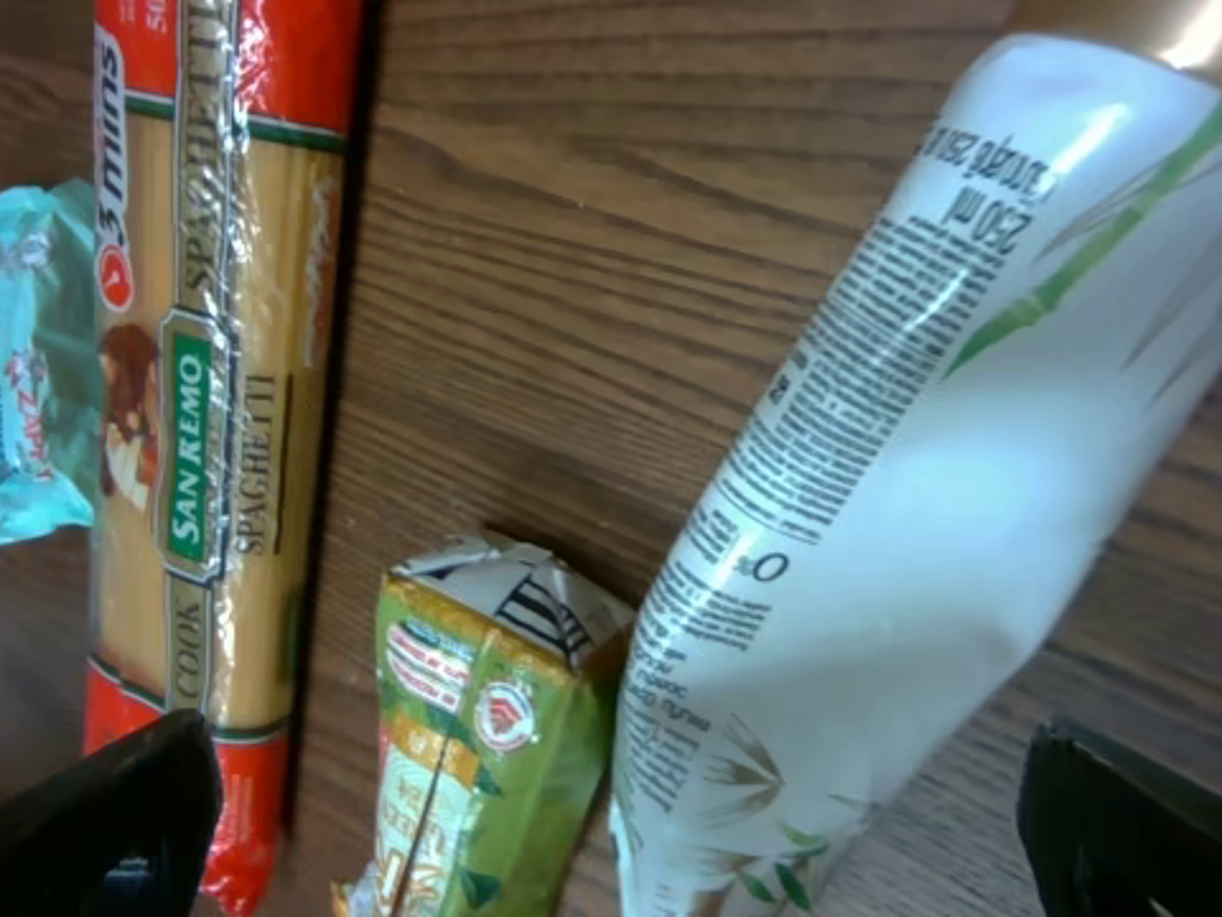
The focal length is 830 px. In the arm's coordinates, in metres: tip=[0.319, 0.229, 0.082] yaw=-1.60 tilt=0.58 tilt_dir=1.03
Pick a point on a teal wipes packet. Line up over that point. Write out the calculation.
Teal wipes packet: at (21, 255)
Spot straight below the gripper: (748, 639)
Offset right in the image ≈ -0.267 m
Offset up in the image ≈ 0.072 m
Image right, in the arm's axes = (cos(yaw), sin(yaw)) = (cos(-1.60), sin(-1.60)) = (-0.029, -1.000)
Image up, in the arm's axes = (-sin(yaw), cos(yaw)) = (1.000, -0.029)
Move = offset right * image right + offset up * image up = -0.267 * (-0.029, -1.000) + 0.072 * (1.000, -0.029) = (0.080, 0.265) m
Target = tip + move = (0.319, 0.229) + (0.080, 0.265) = (0.399, 0.494) m
Distance to move = sqrt(0.080^2 + 0.265^2) = 0.277 m
Already lined up (within 0.02 m)? 0.277 >= 0.02, so no
